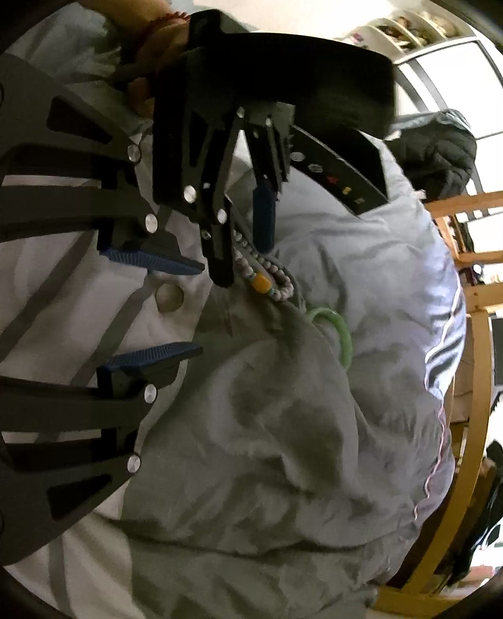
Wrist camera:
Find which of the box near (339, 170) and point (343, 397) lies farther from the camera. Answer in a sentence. Out of the box near (339, 170) and point (343, 397), the one further from the camera is the box near (339, 170).
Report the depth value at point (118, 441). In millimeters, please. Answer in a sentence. The photo places point (118, 441) at a depth of 61 millimetres.
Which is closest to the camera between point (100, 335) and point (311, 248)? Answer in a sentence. Of point (100, 335) and point (311, 248), nearest the camera position is point (100, 335).
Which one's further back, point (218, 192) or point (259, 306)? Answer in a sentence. Of point (218, 192) and point (259, 306), the one sitting further away is point (259, 306).
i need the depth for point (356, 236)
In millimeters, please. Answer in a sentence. Relative to the camera, point (356, 236) sits at a depth of 279 millimetres.
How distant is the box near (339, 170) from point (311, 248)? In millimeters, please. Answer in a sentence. In the real scene, point (311, 248) and the box near (339, 170) are separated by 111 millimetres, point to point.
